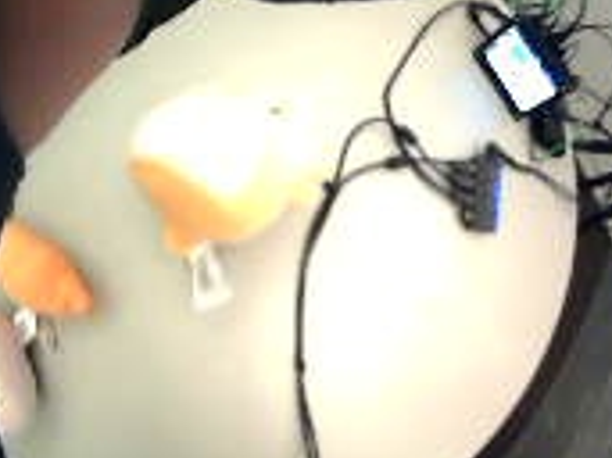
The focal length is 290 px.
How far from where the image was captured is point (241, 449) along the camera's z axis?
22.6cm

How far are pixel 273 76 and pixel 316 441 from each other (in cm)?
36.0

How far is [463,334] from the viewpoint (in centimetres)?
26.1

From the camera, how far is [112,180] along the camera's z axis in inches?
10.09

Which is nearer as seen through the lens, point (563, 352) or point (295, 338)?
point (295, 338)

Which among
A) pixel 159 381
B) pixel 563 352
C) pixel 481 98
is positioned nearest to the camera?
pixel 159 381

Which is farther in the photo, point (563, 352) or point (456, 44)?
point (563, 352)

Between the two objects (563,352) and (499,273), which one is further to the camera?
(563,352)

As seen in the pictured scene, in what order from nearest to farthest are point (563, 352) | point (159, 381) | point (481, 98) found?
1. point (159, 381)
2. point (481, 98)
3. point (563, 352)

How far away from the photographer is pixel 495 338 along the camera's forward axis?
0.859 ft

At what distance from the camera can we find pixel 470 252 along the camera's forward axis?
275mm

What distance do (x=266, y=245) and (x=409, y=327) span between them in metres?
0.15

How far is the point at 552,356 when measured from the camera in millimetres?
1198

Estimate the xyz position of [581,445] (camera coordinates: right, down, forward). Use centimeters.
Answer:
(141.7, 119.3, 76.5)

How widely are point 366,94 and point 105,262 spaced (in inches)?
12.37

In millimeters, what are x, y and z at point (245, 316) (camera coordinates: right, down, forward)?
(-55, 75, 249)

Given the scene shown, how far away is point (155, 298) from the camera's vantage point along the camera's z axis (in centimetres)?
24.4

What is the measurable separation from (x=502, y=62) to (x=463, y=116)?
0.386 feet

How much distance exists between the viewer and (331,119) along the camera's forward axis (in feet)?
0.93

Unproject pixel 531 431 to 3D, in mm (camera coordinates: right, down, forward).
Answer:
(1290, 1234, 1098)

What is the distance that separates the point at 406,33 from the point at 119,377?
505 millimetres

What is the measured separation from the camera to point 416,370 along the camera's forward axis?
0.826ft

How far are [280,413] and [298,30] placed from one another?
405 millimetres
